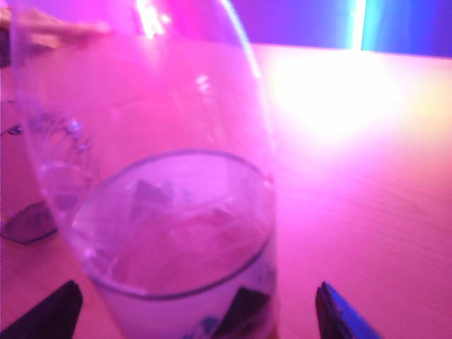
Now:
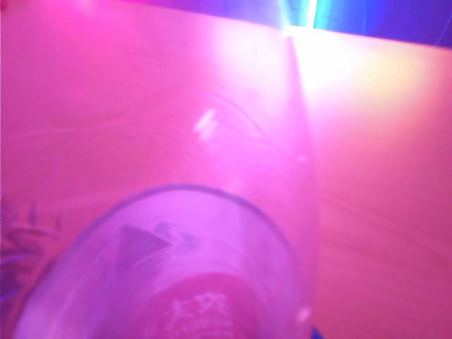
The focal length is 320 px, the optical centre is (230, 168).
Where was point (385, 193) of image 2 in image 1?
[378, 161]
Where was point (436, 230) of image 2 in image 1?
[419, 186]
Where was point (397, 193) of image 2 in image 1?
[389, 161]
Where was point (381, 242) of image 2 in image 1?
[365, 192]
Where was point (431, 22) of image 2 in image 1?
out of view
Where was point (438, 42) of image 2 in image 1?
out of view
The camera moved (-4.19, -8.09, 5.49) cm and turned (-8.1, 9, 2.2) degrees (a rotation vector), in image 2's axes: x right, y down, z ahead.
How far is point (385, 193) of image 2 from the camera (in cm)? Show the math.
Match in image 1: (378, 161)
Lens distortion: small
Without the rotation = (378, 161) rotated by (8.1, -9, -2.2) degrees = (321, 112)
Disparity in y = 112 - 193 = -81 px
Pixels from centre = 112 - 168 = -56 px
Depth = (focal length * move down - pixels from centre * move ahead) / disparity = (320 * (-8.09) - (-56) * 5.49) / (-81) = (-2588.8 - (-307.44)) / (-81) = -2281.36 / (-81) = 28.2 cm
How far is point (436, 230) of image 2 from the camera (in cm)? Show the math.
Match in image 1: (419, 186)
Lens distortion: small
Without the rotation = (419, 186) rotated by (8.1, -9, -2.2) degrees = (357, 135)
Disparity in y = 135 - 230 = -95 px
Pixels from centre = 135 - 168 = -33 px
Depth = (focal length * move down - pixels from centre * move ahead) / disparity = (320 * (-8.09) - (-33) * 5.49) / (-95) = (-2588.8 - (-181.17)) / (-95) = -2407.63 / (-95) = 25.3 cm
